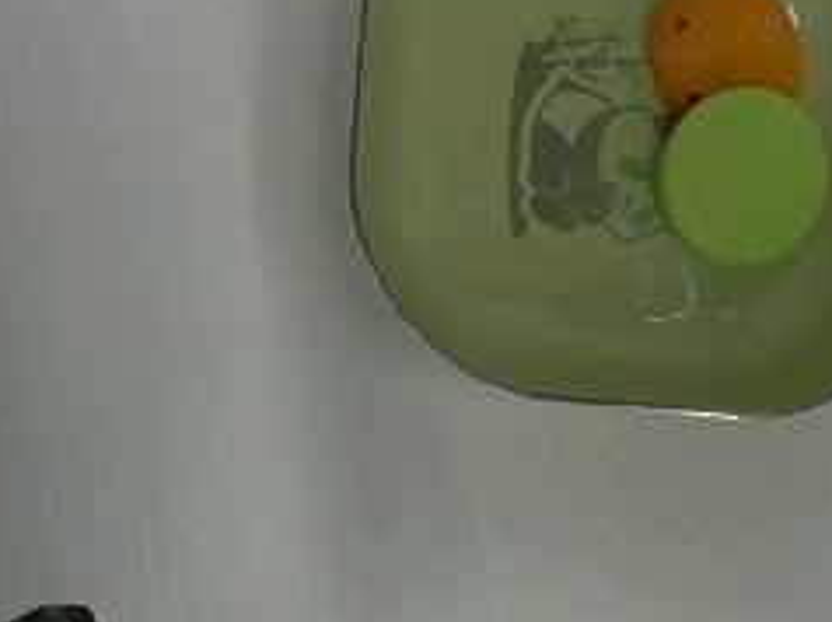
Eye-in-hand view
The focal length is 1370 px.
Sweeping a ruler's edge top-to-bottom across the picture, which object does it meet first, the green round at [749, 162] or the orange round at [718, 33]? The orange round
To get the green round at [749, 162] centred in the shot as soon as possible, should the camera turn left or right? Right
